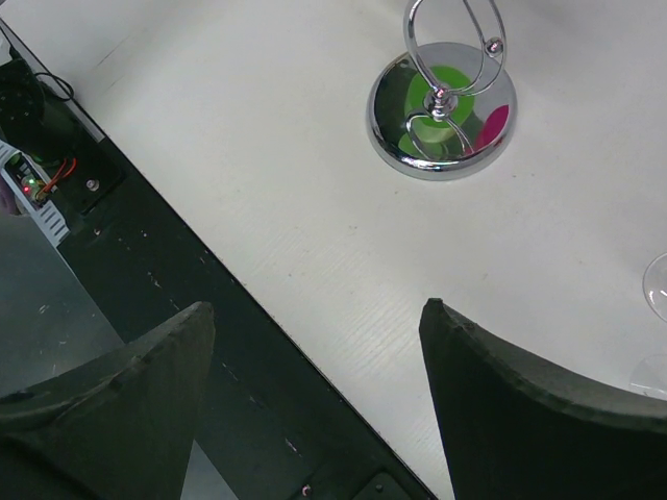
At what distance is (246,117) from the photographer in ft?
1.64

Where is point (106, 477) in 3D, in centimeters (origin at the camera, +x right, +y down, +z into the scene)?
(-3.8, 3.8, 7.3)

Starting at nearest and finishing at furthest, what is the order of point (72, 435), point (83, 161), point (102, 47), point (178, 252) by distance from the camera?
point (72, 435) → point (178, 252) → point (83, 161) → point (102, 47)

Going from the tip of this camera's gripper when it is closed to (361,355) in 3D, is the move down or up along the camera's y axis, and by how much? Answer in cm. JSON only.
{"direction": "down", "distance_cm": 7.9}

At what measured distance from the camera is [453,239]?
0.43 meters

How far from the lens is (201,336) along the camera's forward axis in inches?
5.17

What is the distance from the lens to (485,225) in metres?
0.42

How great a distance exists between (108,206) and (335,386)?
1.064 ft

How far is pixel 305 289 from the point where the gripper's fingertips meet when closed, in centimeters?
29.2

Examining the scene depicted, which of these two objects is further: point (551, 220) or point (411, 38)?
point (551, 220)

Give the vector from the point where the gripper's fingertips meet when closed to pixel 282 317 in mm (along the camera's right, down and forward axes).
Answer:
(-44, 47, 288)

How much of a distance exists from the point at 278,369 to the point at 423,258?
0.17 meters

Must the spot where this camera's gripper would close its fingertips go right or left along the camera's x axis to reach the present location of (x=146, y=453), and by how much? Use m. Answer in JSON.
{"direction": "left", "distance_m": 0.032}

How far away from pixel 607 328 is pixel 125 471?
409mm

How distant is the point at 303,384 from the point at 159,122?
0.34 m

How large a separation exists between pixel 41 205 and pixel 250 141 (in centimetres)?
26.6

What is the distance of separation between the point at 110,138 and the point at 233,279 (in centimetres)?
24.3

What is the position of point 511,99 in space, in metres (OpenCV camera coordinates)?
(0.170, -0.144, 0.435)

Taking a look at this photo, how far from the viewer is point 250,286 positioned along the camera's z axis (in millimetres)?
450

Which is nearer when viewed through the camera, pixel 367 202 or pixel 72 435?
pixel 72 435

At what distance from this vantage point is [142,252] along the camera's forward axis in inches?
18.96

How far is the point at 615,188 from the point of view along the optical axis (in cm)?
41.3

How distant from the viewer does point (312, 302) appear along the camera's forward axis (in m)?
0.44

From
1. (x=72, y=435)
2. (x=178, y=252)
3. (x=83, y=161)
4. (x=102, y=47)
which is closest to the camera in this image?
(x=72, y=435)

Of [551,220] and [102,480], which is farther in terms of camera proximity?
[551,220]

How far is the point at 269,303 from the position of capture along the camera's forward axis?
0.44m

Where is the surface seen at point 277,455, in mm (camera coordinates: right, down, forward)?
(-51, 188, 406)
